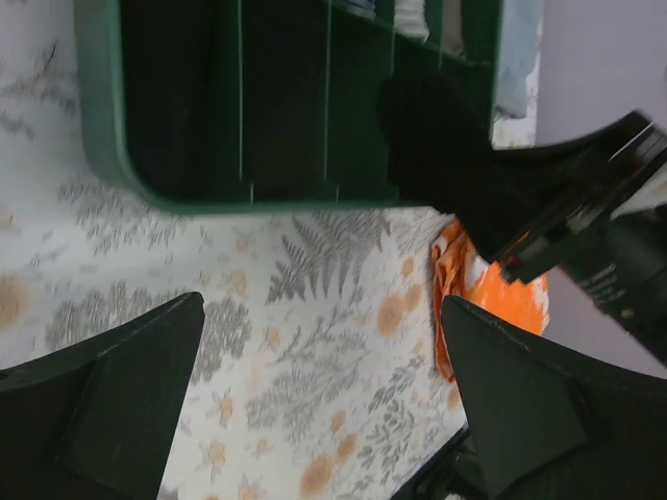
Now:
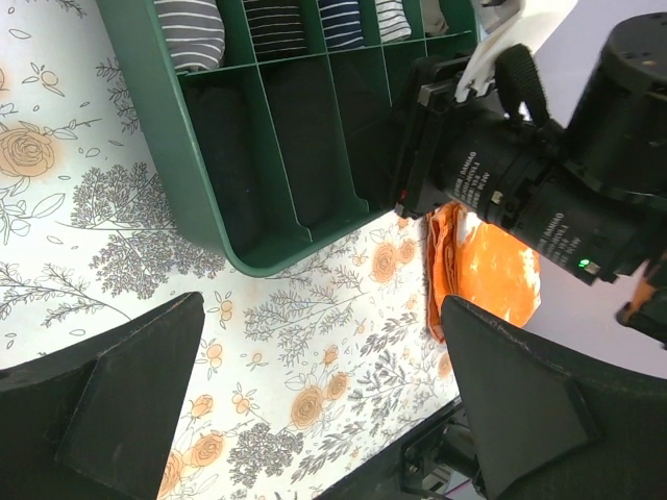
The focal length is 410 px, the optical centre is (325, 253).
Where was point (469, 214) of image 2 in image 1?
[477, 258]
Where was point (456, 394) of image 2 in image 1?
[464, 420]
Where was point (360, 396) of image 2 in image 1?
[369, 451]
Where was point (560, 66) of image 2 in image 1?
[567, 69]
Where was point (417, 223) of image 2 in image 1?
[422, 265]
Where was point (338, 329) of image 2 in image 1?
[344, 394]
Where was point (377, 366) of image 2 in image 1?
[386, 417]
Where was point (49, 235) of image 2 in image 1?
hidden
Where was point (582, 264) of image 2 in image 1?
hidden
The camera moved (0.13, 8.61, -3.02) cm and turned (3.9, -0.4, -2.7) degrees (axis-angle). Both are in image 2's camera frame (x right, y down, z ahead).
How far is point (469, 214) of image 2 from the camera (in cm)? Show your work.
In image 1: (477, 258)
Lens distortion: small
Corrected for the turn = (477, 258) rotated by (-3.9, 0.4, 2.7) degrees = (480, 293)
Disparity in y = 293 − 214 = 79 px
Pixels from centre = 293 − 253 = 40 px
Depth = (focal length × move down − pixels from centre × move ahead) / disparity = (410 × 8.61 − 40 × (-3.02)) / 79 = (3530.1 − (-120.8)) / 79 = 3650.9 / 79 = 46.2 cm
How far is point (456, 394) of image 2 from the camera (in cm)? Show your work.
In image 1: (464, 420)
Lens distortion: small
Corrected for the turn = (464, 420) rotated by (-3.9, 0.4, 2.7) degrees = (463, 461)
Disparity in y = 461 − 394 = 67 px
Pixels from centre = 461 − 253 = 208 px
Depth = (focal length × move down − pixels from centre × move ahead) / disparity = (410 × 8.61 − 208 × (-3.02)) / 67 = (3530.1 − (-628.16)) / 67 = 4158.26 / 67 = 62.1 cm
